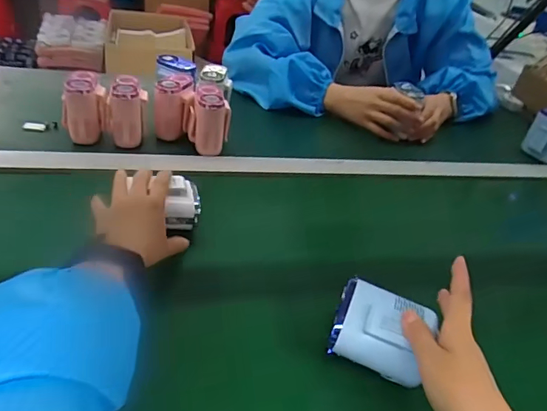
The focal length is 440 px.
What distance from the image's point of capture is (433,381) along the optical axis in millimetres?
302

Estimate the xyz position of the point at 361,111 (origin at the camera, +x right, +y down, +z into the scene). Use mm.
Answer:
(158, -169, 791)

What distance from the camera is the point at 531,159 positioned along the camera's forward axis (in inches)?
31.65

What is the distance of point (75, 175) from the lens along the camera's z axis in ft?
1.869

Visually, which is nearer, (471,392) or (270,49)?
(471,392)

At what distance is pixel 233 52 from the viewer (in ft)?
2.927

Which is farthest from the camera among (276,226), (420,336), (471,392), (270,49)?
(276,226)

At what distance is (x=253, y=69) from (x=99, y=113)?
0.337 meters

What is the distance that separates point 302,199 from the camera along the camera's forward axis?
3.654 feet

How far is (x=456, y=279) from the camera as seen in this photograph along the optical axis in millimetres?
358

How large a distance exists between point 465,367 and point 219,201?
97.0 centimetres

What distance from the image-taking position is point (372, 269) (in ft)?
3.394

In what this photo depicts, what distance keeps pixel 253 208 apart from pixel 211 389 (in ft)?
2.740

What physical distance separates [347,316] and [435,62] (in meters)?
0.847

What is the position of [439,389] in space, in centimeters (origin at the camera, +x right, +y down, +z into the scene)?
(11.2, 12.5, 29.6)

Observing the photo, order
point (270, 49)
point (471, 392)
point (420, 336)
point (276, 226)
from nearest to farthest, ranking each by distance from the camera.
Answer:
point (471, 392), point (420, 336), point (270, 49), point (276, 226)

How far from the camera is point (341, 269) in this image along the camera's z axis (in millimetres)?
1074

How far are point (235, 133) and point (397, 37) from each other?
446 mm

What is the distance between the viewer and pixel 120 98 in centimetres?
58.4

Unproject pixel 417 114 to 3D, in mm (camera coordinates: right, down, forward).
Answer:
(246, -155, 750)

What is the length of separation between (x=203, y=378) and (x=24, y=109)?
56.2 cm

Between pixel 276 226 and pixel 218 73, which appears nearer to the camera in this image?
pixel 218 73

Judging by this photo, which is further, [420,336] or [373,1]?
[373,1]
